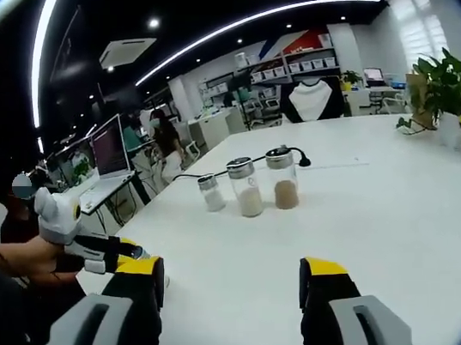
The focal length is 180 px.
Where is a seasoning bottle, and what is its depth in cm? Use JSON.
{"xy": [239, 168], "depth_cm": 34.5}
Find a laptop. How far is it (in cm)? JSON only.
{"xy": [106, 140], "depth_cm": 65.2}
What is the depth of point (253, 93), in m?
4.579
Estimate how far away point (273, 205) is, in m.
0.403
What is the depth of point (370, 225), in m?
0.244
